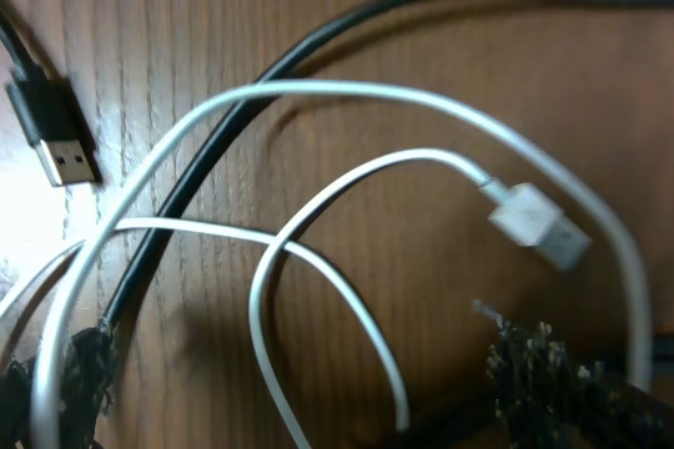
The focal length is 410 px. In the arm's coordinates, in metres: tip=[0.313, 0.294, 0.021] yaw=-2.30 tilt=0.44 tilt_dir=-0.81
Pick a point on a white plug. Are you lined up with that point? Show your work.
White plug: at (529, 218)
Spot straight below the gripper: (288, 338)
Offset right in the image ≈ 0.070 m
Offset up in the image ≈ 0.037 m
Image right, in the arm's axes = (cos(yaw), sin(yaw)) = (cos(-2.30), sin(-2.30)) = (-0.666, -0.746)
Image up, in the arm's axes = (-sin(yaw), cos(yaw)) = (0.746, -0.666)
Move = offset right × image right + offset up × image up = 0.070 × (-0.666, -0.746) + 0.037 × (0.746, -0.666) = (-0.019, -0.077) m
Goal = tip + move = (0.313, 0.294) + (-0.019, -0.077) = (0.294, 0.217) m
Length of the move = √((-0.019)² + (-0.077)²) = 0.079 m
Lined up (within 0.02 m)? 0.079 ≥ 0.02, so no
